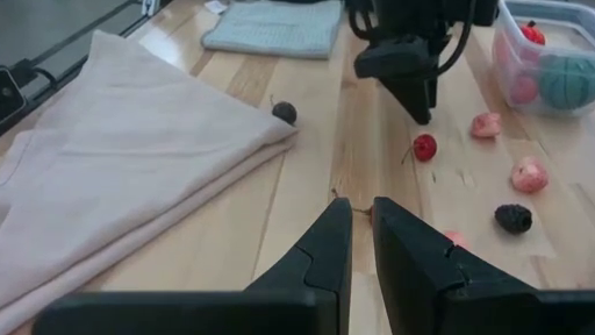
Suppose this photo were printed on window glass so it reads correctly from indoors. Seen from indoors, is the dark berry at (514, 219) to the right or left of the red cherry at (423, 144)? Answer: Right
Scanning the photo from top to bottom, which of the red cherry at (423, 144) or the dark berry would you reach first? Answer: The red cherry
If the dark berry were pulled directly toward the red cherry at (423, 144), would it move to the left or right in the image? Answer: Left
